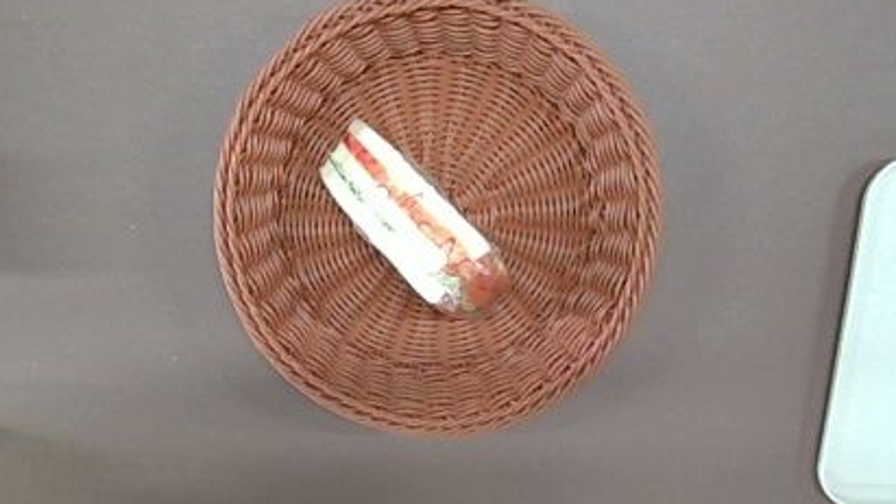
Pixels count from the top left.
The breadth of the sandwich located at (x=413, y=221) is about 2.0 in.
Between the sandwich located at (x=413, y=221) and the basket located at (x=271, y=276), the one that lies farther from the camera is the basket.
